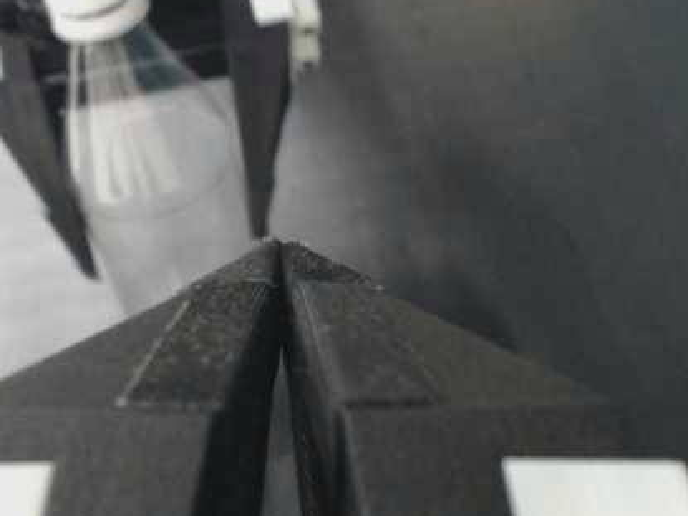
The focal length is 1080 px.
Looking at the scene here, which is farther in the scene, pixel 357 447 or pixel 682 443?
pixel 682 443

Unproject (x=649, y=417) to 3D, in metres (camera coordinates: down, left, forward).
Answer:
(0.063, -0.121, 0.437)

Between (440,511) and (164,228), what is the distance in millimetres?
330

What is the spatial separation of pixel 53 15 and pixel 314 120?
9.73 inches

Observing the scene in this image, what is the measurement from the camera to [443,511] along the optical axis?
79 millimetres

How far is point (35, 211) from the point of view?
551 millimetres

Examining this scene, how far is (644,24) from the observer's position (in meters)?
0.61

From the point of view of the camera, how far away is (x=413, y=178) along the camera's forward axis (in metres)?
0.54

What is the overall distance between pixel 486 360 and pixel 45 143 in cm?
30.5

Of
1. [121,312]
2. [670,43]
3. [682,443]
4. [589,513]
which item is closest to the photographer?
[589,513]

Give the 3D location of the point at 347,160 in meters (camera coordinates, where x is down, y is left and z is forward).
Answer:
(-0.051, -0.002, 0.556)

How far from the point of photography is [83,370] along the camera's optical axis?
0.10 meters

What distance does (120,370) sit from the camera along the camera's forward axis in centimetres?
9.7

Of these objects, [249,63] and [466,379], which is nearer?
[466,379]

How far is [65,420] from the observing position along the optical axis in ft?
0.28

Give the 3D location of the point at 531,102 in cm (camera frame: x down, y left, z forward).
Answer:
(-8.2, -9.8, 57.3)

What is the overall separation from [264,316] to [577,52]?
504 millimetres

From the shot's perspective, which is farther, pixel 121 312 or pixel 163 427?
pixel 121 312

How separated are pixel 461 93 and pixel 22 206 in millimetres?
241

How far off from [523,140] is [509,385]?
47.2cm

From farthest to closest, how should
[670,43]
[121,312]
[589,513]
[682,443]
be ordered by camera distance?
[670,43] > [121,312] > [682,443] > [589,513]

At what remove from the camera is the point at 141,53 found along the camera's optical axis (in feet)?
1.18

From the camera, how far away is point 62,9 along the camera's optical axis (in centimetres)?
34.0
